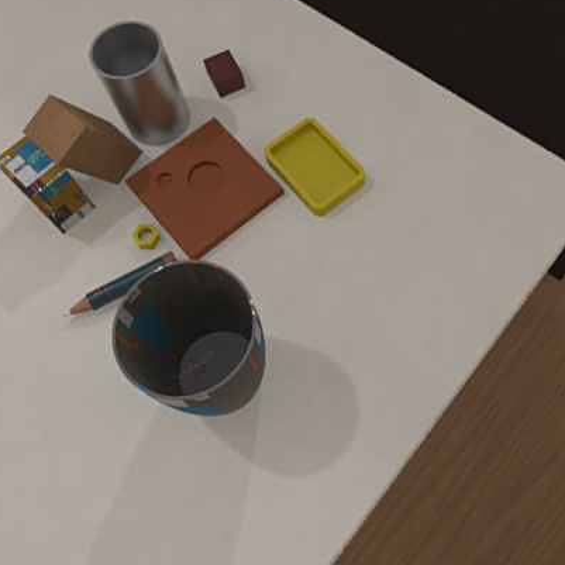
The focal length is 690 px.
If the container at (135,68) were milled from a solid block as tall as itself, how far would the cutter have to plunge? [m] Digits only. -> 0.090
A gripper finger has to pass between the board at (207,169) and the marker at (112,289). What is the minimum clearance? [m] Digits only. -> 0.008
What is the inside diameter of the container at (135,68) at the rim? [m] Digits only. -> 0.054
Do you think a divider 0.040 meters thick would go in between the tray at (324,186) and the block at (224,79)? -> yes
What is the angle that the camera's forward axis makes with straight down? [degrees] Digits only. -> 22
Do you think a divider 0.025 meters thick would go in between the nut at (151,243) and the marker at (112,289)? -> no
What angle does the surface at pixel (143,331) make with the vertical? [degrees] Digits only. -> 4
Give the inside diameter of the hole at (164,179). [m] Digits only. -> 0.015
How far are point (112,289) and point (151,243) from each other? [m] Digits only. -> 0.050
